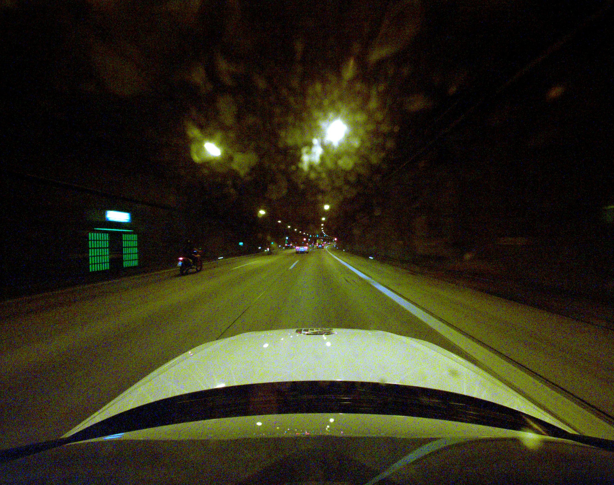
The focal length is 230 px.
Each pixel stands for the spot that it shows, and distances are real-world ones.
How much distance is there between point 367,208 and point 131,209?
706 inches

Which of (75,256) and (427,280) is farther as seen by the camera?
(75,256)

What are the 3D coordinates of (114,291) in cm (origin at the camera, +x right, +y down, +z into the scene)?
(-654, 165, 762)

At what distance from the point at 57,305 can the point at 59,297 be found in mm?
1417

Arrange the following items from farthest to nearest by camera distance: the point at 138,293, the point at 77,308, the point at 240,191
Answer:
the point at 240,191
the point at 138,293
the point at 77,308

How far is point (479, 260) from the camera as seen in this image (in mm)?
8218

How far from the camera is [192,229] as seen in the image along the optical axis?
19.4 metres

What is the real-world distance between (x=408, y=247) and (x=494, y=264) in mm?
6867

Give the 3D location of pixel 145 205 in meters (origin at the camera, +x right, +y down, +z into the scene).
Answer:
(-10.13, -2.12, 14.00)

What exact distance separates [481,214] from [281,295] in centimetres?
740

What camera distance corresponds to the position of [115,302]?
19.8ft

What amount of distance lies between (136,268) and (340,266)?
39.0 ft

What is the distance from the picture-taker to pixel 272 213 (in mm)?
26816

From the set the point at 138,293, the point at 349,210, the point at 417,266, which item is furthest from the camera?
the point at 349,210

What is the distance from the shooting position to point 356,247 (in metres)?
33.0

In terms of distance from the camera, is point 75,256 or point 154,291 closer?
point 154,291

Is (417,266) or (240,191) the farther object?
(240,191)

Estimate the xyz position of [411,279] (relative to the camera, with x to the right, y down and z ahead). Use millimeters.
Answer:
(3984, 1504, 9148)

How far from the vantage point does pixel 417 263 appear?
13.2 m

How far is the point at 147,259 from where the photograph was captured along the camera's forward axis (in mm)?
14116

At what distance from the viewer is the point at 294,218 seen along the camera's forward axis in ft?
108

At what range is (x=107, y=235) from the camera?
1149 centimetres

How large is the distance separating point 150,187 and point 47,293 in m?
8.85
